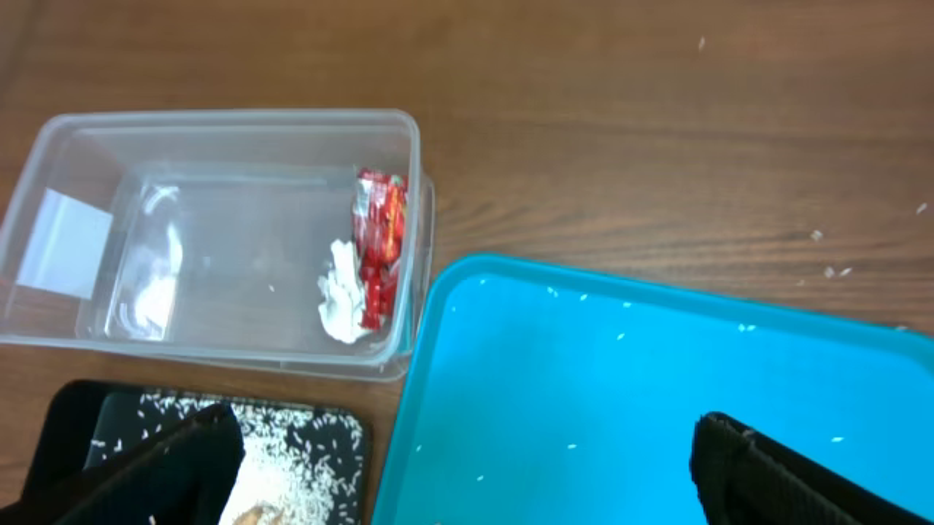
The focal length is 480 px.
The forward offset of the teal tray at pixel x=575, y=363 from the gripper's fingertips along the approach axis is 240mm.
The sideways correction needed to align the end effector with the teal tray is 87mm right.
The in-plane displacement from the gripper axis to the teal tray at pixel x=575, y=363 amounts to 87mm right and 170mm down.
